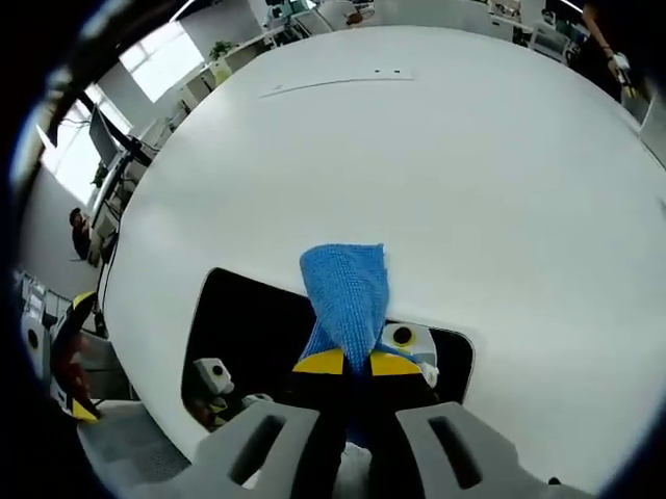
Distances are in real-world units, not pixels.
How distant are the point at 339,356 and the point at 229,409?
128 mm

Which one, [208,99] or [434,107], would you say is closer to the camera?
[434,107]

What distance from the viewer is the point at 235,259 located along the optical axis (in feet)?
0.58

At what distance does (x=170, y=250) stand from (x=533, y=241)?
14.79 inches

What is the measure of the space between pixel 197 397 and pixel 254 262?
5.74 inches

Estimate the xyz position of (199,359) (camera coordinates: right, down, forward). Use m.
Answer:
(-0.131, 0.096, 0.149)

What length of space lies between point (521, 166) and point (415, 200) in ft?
0.39

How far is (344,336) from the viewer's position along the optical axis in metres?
0.09

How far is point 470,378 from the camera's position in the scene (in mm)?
103

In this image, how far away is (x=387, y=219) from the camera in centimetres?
15.6

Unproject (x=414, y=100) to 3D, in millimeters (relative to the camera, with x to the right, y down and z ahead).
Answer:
(82, -181, 203)

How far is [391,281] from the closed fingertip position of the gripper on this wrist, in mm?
44

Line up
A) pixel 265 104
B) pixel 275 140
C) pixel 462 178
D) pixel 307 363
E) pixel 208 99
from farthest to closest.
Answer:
1. pixel 208 99
2. pixel 265 104
3. pixel 275 140
4. pixel 462 178
5. pixel 307 363

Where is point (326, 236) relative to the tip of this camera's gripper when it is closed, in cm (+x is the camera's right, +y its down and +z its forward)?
(-2.5, -6.8, 3.5)

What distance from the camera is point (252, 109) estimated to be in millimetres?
294

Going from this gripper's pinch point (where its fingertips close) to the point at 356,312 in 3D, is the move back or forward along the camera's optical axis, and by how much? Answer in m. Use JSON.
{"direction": "back", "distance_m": 0.029}

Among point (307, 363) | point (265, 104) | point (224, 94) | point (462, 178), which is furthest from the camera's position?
point (224, 94)

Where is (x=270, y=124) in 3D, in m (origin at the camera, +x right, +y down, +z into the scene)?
(-0.102, -0.176, 0.249)

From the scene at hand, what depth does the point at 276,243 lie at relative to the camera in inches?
6.77

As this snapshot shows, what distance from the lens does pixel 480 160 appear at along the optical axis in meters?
0.15

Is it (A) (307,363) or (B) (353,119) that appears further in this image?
(B) (353,119)

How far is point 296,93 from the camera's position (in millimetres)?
275

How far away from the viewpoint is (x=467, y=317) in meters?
0.12

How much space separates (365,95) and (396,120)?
0.08m

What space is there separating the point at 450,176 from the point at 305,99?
0.24 metres

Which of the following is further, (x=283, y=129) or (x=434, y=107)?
(x=283, y=129)

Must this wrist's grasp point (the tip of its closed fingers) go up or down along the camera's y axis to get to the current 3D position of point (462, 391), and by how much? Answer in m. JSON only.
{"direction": "down", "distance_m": 0.028}
